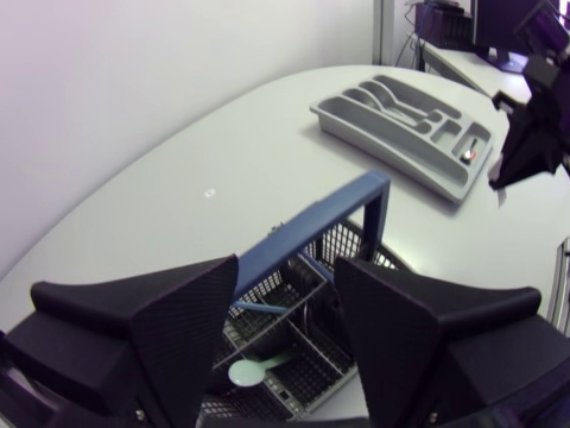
**Can you tell how far the point at (x=480, y=268) is from the camera, in inches? Round it.**
13 inches

**Tell me the distance from the viewpoint to the point at (x=194, y=341). Measure in inches. Round it.**
3 inches

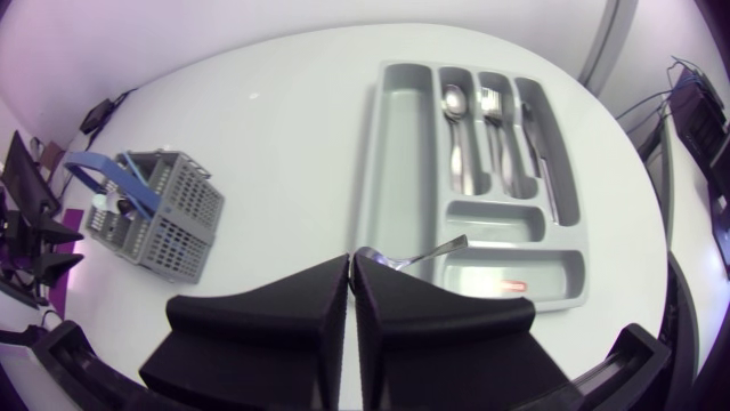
**Can you tell how far the silver knife near (x=537, y=153) is from the camera, in inches? Round it.**
13 inches

**Tell me the distance from the viewpoint to the silver fork near (x=493, y=114). Measure in inches. Round it.**
14 inches

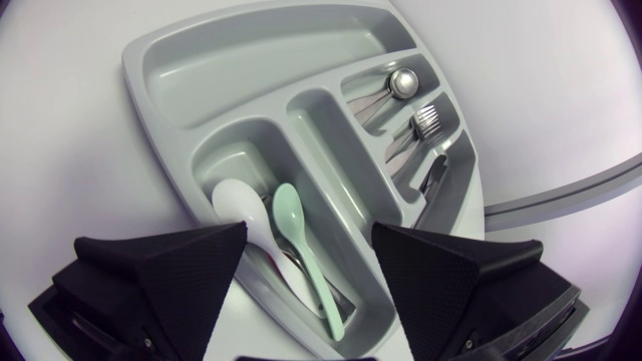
**Can you tell how far the pale green spoon near (x=302, y=252) is from the camera, in inches? Round it.**
6 inches

**Tell me the distance from the viewpoint to the metal spoon near (x=403, y=82). Measure in inches. Round it.**
11 inches

